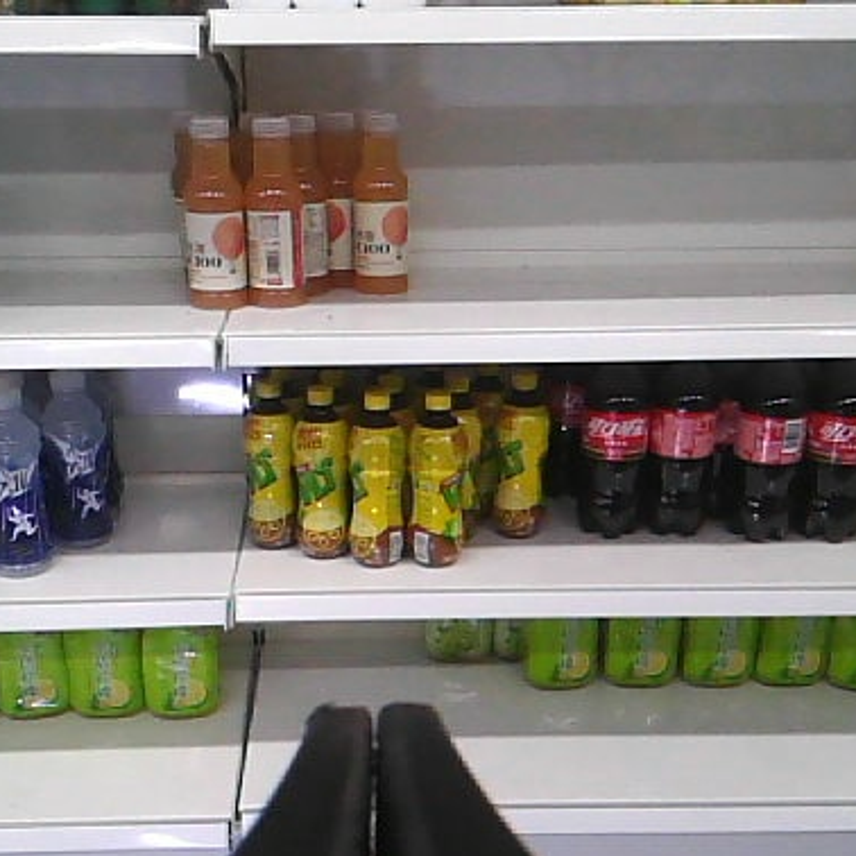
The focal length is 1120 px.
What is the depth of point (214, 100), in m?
1.38
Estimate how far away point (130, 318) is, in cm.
120.1
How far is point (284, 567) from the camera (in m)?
1.32
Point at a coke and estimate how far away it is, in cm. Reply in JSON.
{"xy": [614, 429], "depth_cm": 131.5}
